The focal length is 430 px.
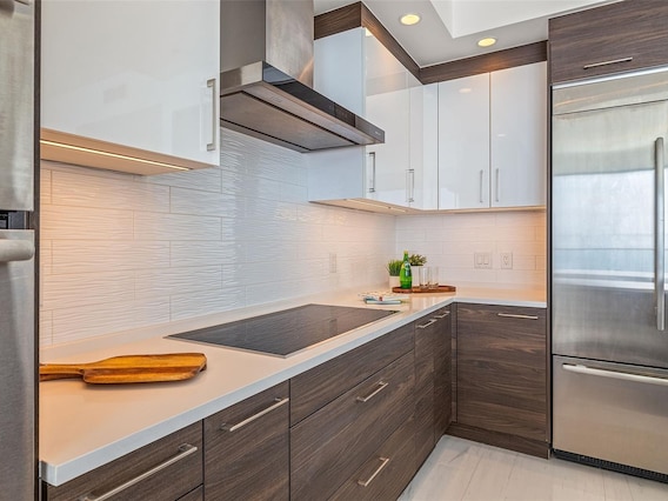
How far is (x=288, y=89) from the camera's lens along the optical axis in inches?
54.8

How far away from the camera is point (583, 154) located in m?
2.23

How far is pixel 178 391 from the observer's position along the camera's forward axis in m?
0.96

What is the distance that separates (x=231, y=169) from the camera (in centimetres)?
185

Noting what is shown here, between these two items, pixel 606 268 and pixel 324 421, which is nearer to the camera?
pixel 324 421

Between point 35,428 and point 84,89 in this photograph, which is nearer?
point 35,428

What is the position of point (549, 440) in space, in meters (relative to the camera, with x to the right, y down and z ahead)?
(1.19, 1.05, 2.36)

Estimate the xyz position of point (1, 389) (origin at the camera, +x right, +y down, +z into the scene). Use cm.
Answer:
(-44, 19, 58)

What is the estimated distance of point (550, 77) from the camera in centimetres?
231

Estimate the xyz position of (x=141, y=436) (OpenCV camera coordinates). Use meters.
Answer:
(-0.34, 0.33, 0.76)

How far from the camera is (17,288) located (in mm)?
589

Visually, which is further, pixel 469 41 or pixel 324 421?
pixel 469 41

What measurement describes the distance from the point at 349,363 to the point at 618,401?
161cm

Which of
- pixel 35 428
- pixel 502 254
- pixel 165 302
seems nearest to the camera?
pixel 35 428

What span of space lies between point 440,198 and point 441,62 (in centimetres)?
88

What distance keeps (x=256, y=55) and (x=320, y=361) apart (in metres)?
1.24

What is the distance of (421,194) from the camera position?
2.76 m

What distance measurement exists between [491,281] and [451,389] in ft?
2.86

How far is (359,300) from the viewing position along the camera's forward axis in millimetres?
2376

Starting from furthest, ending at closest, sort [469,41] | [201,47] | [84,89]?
1. [469,41]
2. [201,47]
3. [84,89]

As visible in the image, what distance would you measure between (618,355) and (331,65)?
81.5 inches

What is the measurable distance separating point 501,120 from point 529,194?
1.63ft

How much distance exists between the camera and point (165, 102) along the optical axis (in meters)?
1.13
